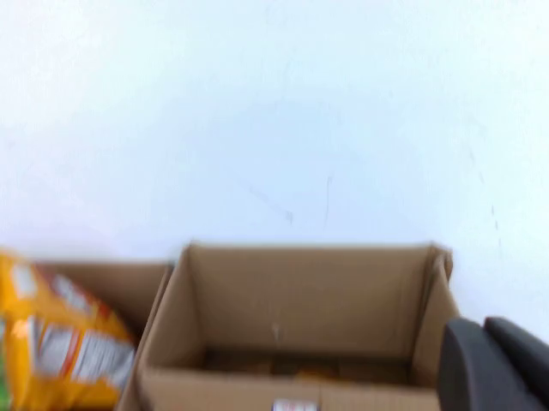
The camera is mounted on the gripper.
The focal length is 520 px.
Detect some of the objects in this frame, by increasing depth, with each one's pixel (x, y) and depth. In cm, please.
1. orange snack bag: [64, 348], 46.7 cm
2. brown cardboard box: [135, 291], 62.0 cm
3. brown cardboard box: [233, 329], 63.0 cm

